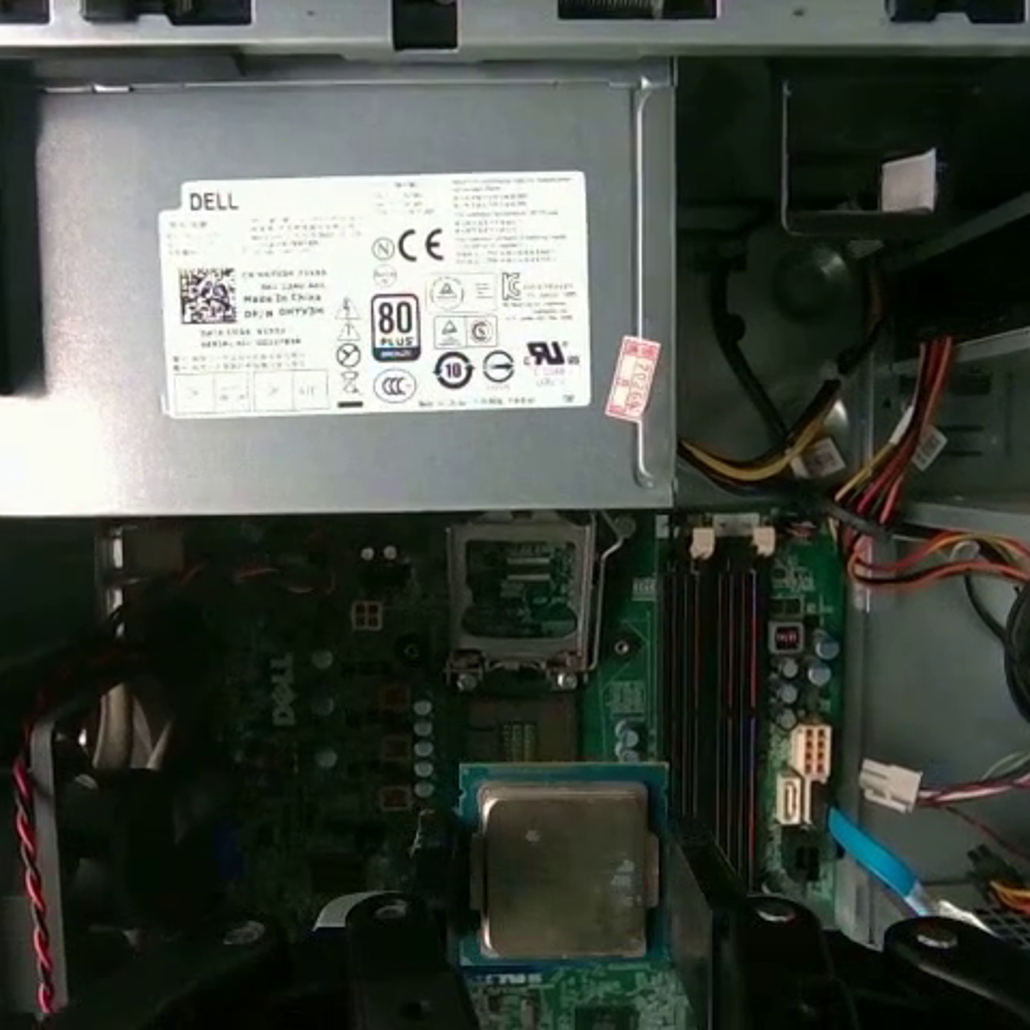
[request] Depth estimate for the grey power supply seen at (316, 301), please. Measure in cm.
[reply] 15 centimetres
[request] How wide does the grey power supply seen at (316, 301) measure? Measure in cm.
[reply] 8 centimetres
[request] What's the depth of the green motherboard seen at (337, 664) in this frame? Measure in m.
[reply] 0.30 metres
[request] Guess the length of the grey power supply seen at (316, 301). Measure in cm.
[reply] 12 centimetres
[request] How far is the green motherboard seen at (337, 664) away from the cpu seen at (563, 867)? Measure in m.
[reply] 0.17 metres
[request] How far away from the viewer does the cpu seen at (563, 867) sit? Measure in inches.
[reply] 6 inches
